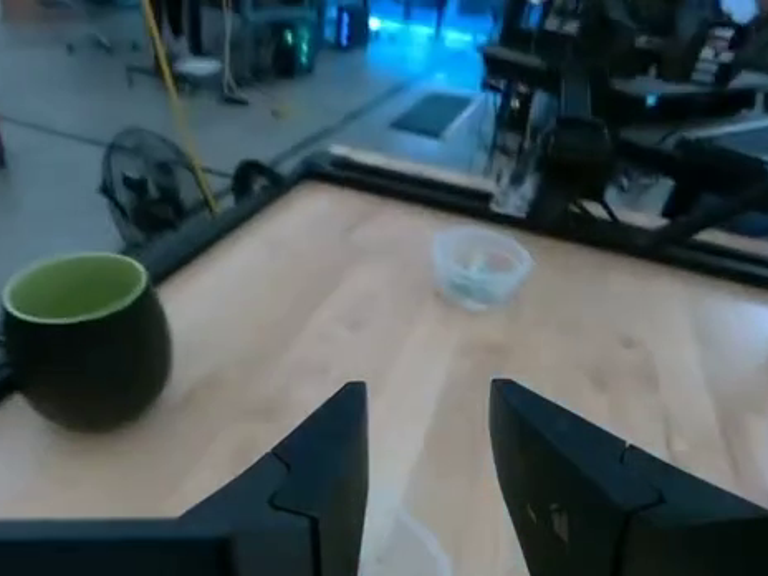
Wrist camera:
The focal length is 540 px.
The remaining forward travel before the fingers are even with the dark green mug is 204 millimetres.
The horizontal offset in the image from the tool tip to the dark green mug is 188 millimetres to the left.
